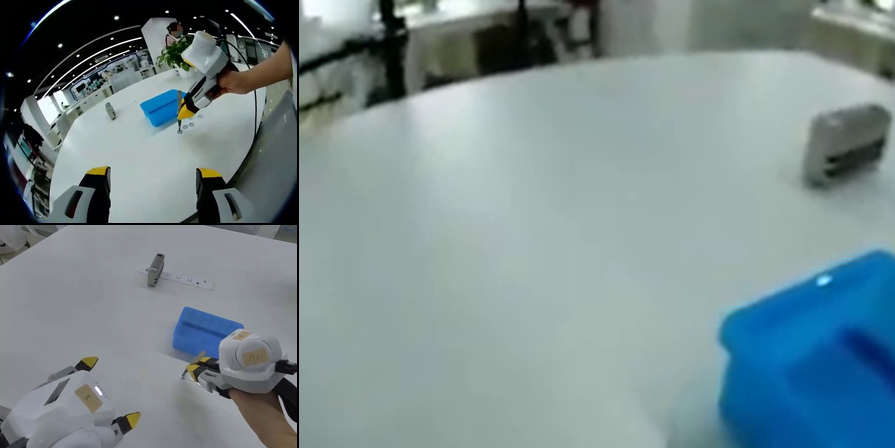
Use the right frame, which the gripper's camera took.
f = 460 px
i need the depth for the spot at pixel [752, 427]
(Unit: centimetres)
~17.0 centimetres
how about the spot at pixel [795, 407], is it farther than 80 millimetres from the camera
yes
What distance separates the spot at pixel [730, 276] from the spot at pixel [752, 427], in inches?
~5.1 inches
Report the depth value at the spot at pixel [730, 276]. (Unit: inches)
~11.3 inches
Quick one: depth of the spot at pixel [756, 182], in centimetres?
~39.7 centimetres
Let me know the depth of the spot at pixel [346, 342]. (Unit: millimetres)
~244 millimetres
